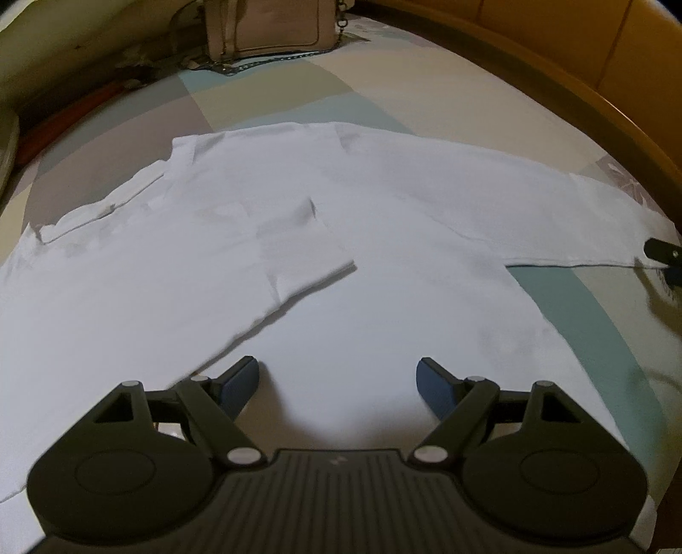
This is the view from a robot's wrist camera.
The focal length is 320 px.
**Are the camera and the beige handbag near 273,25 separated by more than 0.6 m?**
No.

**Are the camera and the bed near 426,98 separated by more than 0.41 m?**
No.

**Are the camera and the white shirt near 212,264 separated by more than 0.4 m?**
No.

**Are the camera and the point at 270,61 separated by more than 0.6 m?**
No.

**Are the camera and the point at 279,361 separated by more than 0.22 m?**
No.

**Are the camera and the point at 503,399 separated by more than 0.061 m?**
Yes.

